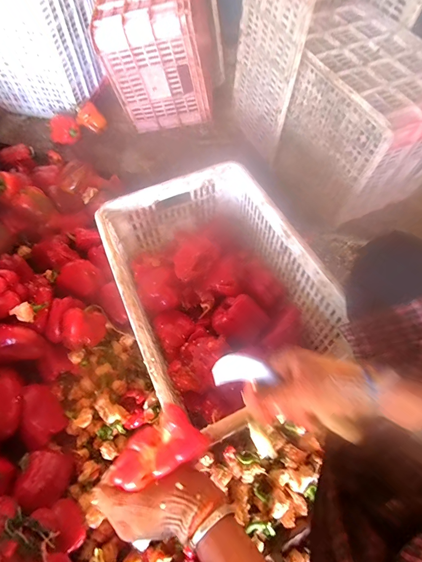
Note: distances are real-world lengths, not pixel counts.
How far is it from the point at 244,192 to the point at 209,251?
0.17 m

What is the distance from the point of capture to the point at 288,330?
2.229 feet

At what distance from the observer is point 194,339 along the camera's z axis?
68.5 centimetres

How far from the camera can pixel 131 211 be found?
71.4 centimetres

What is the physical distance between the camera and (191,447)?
335 mm

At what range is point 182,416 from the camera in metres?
0.35

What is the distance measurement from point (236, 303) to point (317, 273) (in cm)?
18.5

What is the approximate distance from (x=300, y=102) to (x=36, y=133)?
95.5cm

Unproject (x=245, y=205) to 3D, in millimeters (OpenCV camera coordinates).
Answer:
(86, -189, 766)

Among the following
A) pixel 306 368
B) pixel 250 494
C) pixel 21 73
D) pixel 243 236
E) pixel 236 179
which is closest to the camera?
pixel 306 368

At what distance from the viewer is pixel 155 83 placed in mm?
985

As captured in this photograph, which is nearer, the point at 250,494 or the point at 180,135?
the point at 250,494

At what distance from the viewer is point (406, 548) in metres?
0.31

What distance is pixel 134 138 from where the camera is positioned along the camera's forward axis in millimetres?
1167

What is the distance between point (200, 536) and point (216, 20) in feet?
4.68

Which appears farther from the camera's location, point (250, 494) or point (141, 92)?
point (141, 92)

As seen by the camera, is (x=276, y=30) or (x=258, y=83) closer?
(x=276, y=30)

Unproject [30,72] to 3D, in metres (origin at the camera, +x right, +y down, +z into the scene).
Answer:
(-0.629, -0.726, 1.064)

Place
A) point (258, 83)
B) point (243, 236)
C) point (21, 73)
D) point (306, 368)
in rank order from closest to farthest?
point (306, 368) < point (243, 236) < point (258, 83) < point (21, 73)

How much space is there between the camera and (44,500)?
588mm

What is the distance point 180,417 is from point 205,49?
5.128 ft

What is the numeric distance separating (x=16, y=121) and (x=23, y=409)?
3.761 ft

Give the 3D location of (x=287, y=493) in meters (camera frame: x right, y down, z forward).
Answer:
(0.161, 0.444, 0.639)
